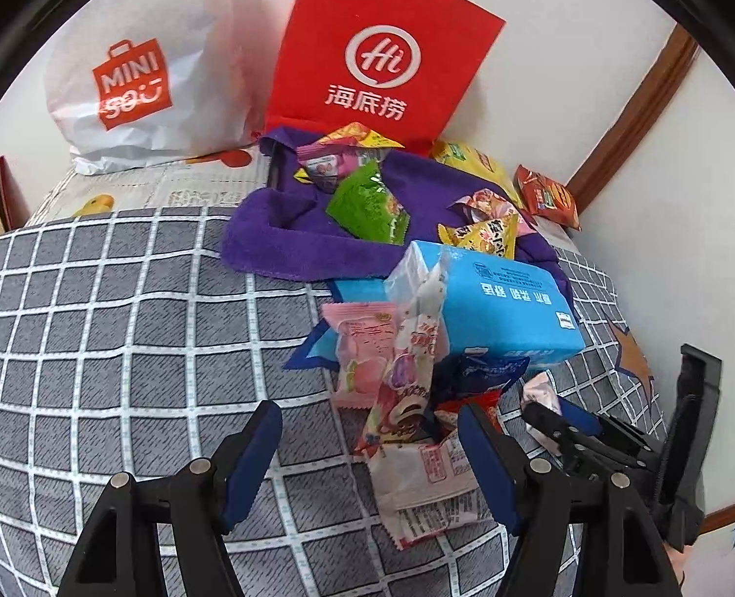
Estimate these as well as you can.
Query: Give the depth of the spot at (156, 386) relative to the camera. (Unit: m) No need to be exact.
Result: 0.14m
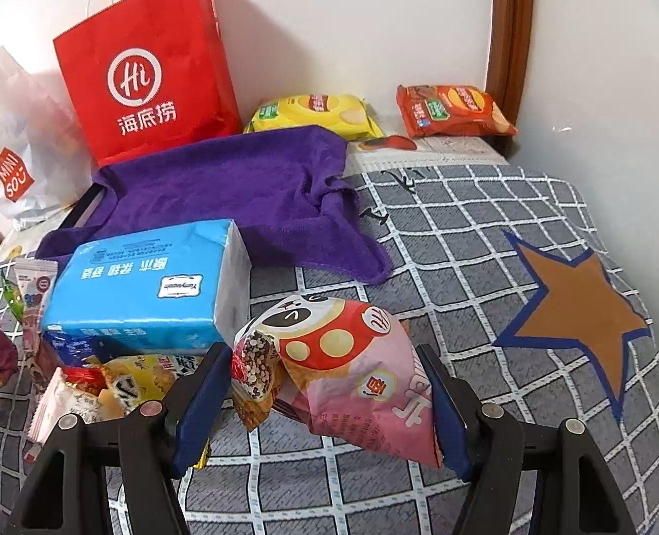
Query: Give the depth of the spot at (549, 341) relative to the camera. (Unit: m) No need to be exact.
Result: 0.18m
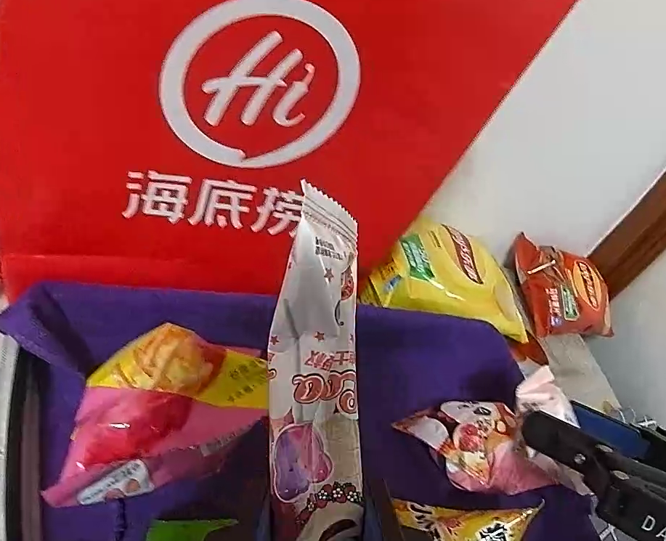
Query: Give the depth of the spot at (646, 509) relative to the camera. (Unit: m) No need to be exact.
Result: 0.12m
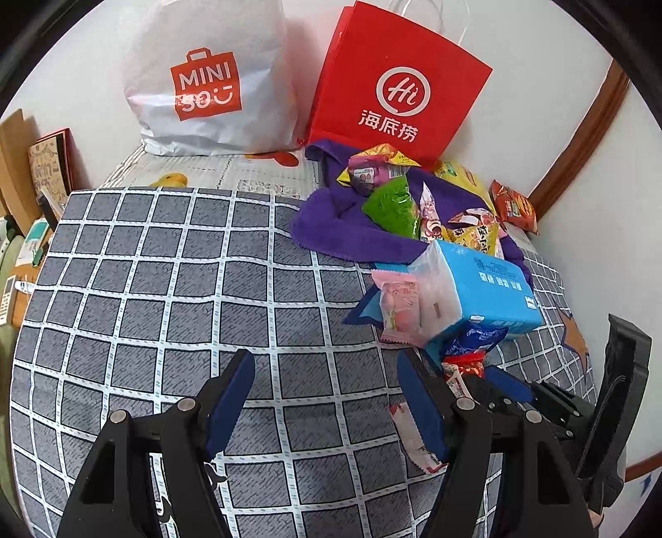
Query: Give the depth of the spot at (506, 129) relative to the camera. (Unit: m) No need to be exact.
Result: 0.40m
